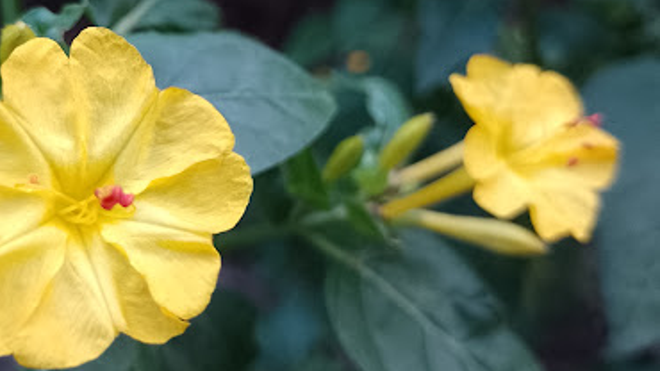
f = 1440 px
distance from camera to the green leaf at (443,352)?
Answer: 0.199 m
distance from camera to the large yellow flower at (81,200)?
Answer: 0.169 m
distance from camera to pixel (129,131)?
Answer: 0.165 m
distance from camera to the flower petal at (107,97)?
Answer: 0.163 m
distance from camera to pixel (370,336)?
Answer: 0.199 m
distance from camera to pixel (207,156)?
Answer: 0.159 m
